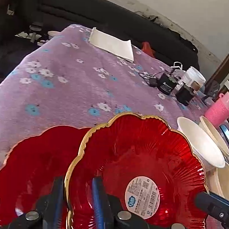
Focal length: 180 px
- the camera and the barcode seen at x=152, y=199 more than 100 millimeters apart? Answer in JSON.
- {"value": true}
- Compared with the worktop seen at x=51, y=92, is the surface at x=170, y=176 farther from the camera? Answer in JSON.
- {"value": false}
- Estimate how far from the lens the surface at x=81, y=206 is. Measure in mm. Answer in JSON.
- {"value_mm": 114}
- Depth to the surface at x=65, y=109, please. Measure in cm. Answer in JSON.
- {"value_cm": 28.2}
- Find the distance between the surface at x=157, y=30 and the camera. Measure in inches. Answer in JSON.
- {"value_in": 58.7}
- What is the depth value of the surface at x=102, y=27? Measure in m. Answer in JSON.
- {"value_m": 1.388}
